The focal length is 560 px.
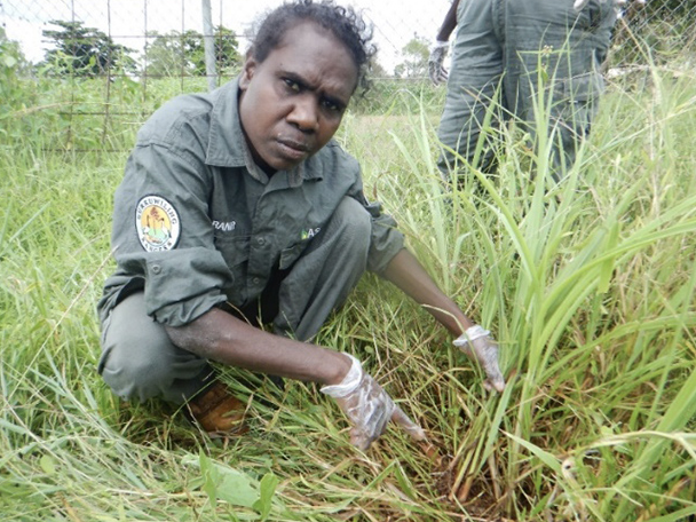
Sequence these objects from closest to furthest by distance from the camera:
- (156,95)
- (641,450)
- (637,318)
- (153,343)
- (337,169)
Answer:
1. (641,450)
2. (637,318)
3. (153,343)
4. (337,169)
5. (156,95)

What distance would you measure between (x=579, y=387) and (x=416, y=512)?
41 cm

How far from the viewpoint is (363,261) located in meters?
1.59

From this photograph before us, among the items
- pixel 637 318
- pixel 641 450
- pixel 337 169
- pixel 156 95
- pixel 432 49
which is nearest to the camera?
pixel 641 450

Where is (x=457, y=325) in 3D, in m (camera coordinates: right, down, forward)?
(0.27, 0.16, 1.39)

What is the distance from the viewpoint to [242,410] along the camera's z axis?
58.8 inches

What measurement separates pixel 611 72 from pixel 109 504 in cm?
194

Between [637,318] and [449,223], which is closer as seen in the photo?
[637,318]

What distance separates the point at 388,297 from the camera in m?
1.64

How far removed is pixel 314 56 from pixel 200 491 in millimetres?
966

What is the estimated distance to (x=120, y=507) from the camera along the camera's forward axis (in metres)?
0.85

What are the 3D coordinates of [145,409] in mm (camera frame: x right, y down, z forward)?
(-533, 391, 1492)

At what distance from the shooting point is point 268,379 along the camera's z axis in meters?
1.44

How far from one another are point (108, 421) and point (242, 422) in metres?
0.33

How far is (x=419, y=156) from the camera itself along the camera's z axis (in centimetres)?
240

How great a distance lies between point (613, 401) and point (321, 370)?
58 cm

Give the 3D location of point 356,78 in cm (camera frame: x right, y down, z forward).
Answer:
(2, -46, 141)

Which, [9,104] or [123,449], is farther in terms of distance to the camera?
[9,104]

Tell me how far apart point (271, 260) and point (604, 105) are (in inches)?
47.0

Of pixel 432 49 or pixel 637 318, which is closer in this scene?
pixel 637 318

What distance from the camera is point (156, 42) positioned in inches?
150

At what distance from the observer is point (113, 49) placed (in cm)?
379

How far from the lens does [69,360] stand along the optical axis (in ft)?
4.86
